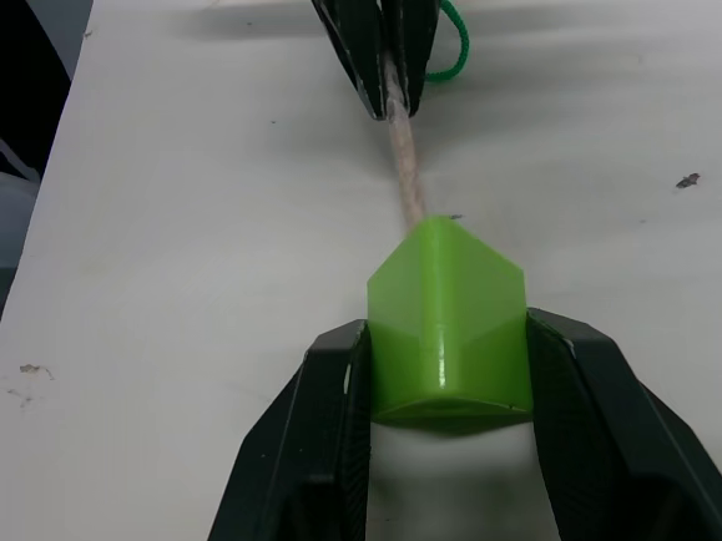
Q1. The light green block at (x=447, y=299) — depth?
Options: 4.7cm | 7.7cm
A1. 7.7cm

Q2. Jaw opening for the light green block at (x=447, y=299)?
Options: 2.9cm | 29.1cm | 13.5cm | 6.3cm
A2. 2.9cm

